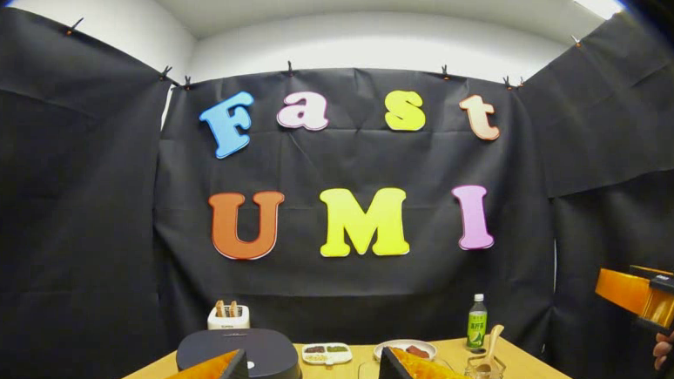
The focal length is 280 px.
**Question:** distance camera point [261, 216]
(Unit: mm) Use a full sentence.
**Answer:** Point [261, 216] lies at roughly 1079 millimetres from the camera.

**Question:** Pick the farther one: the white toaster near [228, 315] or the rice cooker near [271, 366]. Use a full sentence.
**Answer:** Between the white toaster near [228, 315] and the rice cooker near [271, 366], the object deeper in the scene is the white toaster.

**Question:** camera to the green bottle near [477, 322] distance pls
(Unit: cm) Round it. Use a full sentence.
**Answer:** Seen from the camera, the green bottle near [477, 322] lies at a depth of 70 centimetres.

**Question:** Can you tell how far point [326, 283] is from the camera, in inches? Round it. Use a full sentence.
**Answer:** Relative to the camera, point [326, 283] sits at a depth of 39 inches.

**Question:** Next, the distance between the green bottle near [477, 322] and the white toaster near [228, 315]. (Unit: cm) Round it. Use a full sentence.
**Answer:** The distance from the green bottle near [477, 322] to the white toaster near [228, 315] is 78 centimetres.

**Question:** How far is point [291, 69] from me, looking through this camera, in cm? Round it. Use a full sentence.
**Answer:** Point [291, 69] has a depth from the camera of 130 centimetres.

